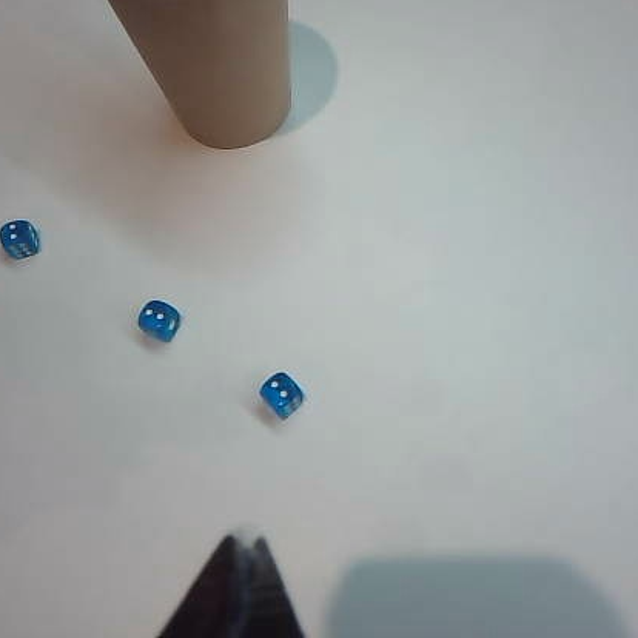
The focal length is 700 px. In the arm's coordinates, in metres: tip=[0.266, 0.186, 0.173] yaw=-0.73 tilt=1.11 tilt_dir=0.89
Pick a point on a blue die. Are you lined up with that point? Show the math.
Blue die: pixel (281, 392)
Where the gripper would land if lowered vertically: (323, 631)
Error right in the image ~ -0.014 m
Error up in the image ~ 0.072 m
Image right, in the arm's axes = (cos(yaw), sin(yaw)) = (cos(-0.73), sin(-0.73)) = (0.745, -0.667)
Image up, in the arm's axes = (-sin(yaw), cos(yaw)) = (0.667, 0.745)
Move = error right * image right + error up * image up = -0.014 * (0.745, -0.667) + 0.072 * (0.667, 0.745) = (0.038, 0.063) m
New position = tip + move = (0.266, 0.186) + (0.038, 0.063) = (0.304, 0.249) m
Length of the move = sqrt(0.038**2 + 0.063**2) = 0.074 m
Lined up (within 0.02 m)? 0.074 >= 0.02, so no
